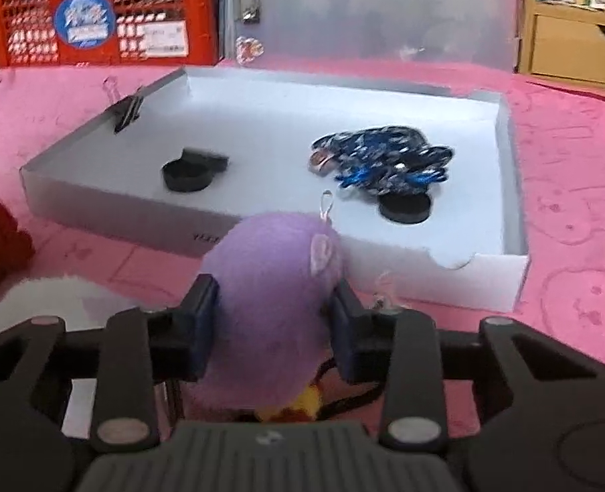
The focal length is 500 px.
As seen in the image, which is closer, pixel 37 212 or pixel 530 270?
pixel 530 270

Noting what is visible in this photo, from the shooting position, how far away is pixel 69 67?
0.60 meters

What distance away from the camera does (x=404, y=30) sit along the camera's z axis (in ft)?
1.68

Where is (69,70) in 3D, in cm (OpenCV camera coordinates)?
(-31.2, -22.8, 58.6)

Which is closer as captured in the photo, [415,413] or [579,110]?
[415,413]

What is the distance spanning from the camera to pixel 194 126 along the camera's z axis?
40.4 centimetres

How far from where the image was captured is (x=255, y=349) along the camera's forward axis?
4.82 inches

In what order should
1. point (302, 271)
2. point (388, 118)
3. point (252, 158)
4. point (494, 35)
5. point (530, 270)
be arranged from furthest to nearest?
point (494, 35) > point (388, 118) > point (252, 158) > point (530, 270) > point (302, 271)

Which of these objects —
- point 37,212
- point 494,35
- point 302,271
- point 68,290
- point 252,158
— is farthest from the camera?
point 494,35

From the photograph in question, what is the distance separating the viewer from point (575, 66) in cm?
49.2

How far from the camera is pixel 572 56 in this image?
0.49m

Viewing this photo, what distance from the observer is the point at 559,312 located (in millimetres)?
228

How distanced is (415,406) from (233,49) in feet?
1.94

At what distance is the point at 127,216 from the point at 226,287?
16.4 centimetres

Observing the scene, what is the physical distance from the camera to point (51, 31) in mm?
595

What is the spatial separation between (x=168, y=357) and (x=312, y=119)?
342 mm

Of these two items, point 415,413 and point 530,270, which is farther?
point 530,270

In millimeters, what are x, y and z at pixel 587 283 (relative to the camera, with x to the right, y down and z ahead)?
(157, 26, 243)

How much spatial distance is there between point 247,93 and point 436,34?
0.23m

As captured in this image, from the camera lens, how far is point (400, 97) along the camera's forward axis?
406 mm

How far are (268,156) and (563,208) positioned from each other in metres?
0.21

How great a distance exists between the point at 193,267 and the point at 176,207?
0.03m

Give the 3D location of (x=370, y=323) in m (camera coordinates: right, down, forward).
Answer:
(0.014, 0.016, 0.103)
